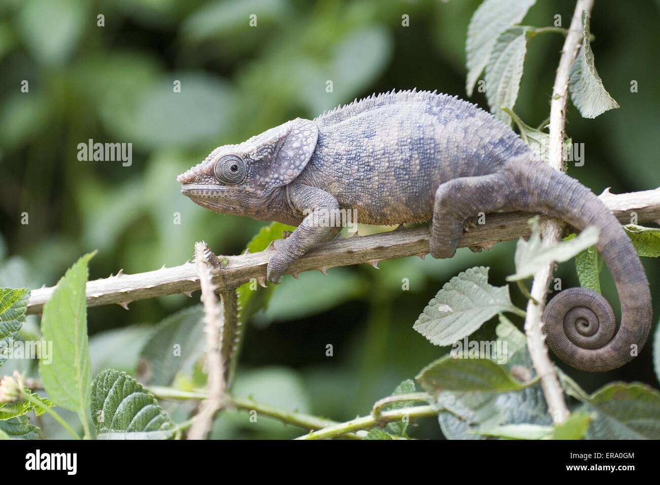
### Which has more distance from the camera: the vine stem seen at (314, 419) or the green leaf seen at (68, 342)?
the vine stem

### What's the depth of the thorny branch seen at (210, 349) in this frame in cm? Spell it out.
twenty-nine centimetres

